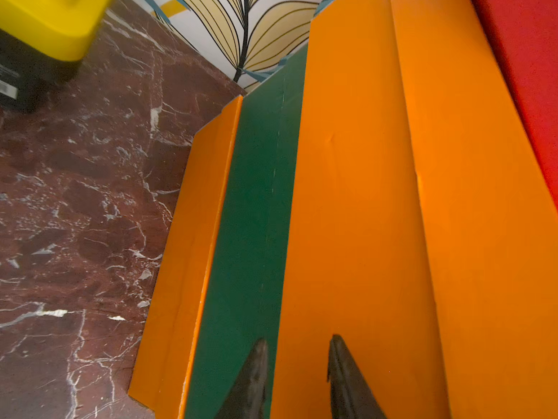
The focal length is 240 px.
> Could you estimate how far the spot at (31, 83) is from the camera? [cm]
Somewhere near 21.8 cm.
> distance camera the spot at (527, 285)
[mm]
About 68 mm from the camera.
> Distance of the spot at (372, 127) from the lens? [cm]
I'd estimate 12.7 cm.
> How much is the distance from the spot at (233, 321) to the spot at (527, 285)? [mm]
179 mm or so.
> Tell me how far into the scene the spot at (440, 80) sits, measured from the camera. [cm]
The camera is 10.3 cm from the spot at (440, 80).
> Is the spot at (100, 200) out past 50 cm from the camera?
Nope
